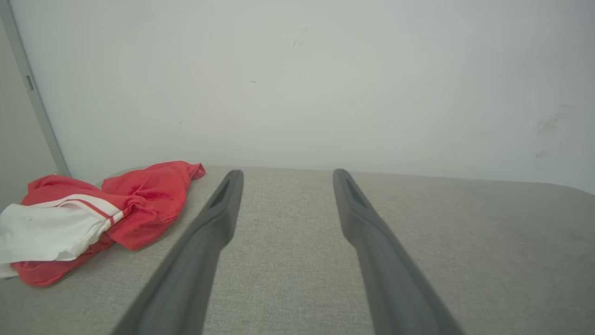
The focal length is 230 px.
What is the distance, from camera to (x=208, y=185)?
0.41 metres

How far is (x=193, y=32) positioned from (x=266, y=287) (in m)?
0.57

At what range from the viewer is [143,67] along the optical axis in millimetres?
571

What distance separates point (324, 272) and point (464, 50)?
622 mm

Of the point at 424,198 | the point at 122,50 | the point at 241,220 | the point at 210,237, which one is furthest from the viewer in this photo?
the point at 122,50

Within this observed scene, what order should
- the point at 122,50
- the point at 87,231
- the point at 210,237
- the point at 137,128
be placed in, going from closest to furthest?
the point at 210,237 → the point at 87,231 → the point at 122,50 → the point at 137,128

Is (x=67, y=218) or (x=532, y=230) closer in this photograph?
(x=67, y=218)

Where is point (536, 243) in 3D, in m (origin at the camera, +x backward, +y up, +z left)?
(-0.312, -0.122, -0.350)

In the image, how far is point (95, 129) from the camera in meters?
0.64

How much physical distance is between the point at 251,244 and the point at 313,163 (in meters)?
0.41

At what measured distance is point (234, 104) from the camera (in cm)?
60.7

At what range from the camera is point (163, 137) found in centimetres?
64.9

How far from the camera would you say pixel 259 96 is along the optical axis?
1.958 ft

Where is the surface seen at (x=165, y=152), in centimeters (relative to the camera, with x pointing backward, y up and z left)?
(-66.9, 2.2, 38.5)

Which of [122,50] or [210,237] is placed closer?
[210,237]

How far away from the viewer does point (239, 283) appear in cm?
24.0

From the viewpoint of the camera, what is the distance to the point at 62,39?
1.772 ft

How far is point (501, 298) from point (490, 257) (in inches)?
2.42

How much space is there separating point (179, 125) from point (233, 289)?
529mm

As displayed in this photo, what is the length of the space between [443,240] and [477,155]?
49.8 cm

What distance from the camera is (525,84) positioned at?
0.57m

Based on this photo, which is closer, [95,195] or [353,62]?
[95,195]

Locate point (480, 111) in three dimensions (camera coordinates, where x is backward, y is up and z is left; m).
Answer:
(-0.605, 0.133, -0.504)
